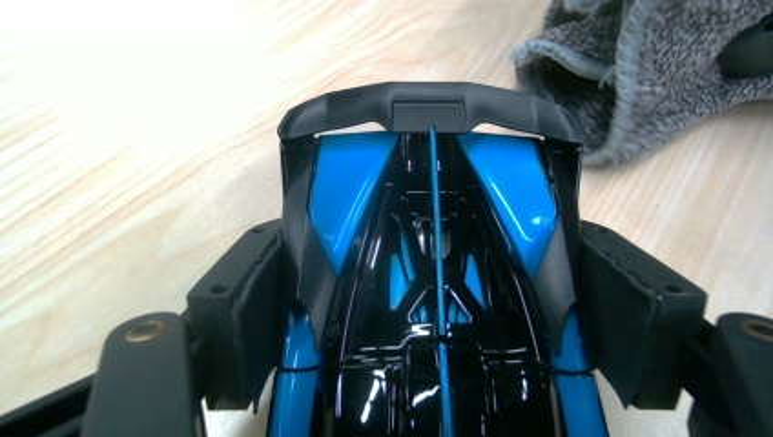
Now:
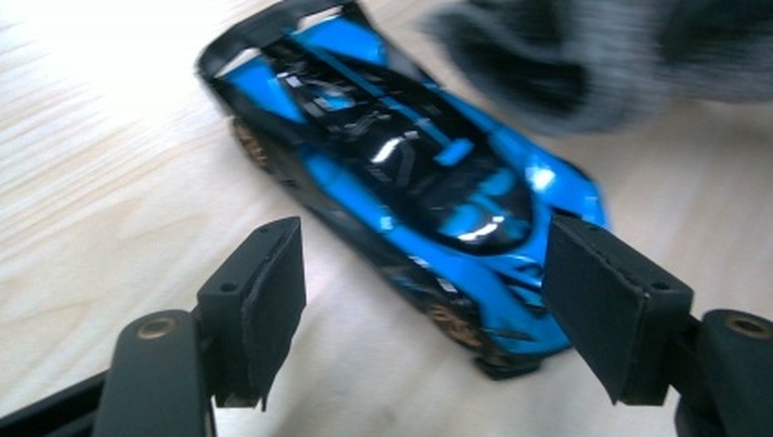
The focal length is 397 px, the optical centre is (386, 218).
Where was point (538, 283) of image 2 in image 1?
hidden
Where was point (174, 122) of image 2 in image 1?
[208, 119]
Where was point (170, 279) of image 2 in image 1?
hidden
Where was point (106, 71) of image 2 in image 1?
[127, 68]
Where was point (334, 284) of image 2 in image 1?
hidden
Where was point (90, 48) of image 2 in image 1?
[107, 43]
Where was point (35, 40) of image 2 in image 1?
[47, 39]
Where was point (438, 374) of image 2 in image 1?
hidden
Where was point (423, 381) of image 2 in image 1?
hidden
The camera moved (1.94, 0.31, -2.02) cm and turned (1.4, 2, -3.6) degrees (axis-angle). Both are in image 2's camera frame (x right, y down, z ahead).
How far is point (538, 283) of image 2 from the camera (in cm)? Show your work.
Match in image 1: hidden, so can't triangulate
Depth ≈ 11.3 cm
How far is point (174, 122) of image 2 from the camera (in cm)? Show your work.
Match in image 1: (208, 119)
Lens distortion: small
Without the rotation = (208, 119) rotated by (-1.4, -2, 3.6) degrees = (199, 116)
Parallax in x = 199 − 174 = 25 px
Pixels from centre = 199 − 386 = -187 px
Depth = (focal length × move right − pixels from centre × move ahead) ÷ parallax = (397 × 1.94 − (-187) × (-2.02)) ÷ 25 = (770.18 − 377.74) ÷ 25 = 392.44 ÷ 25 = 15.7 cm
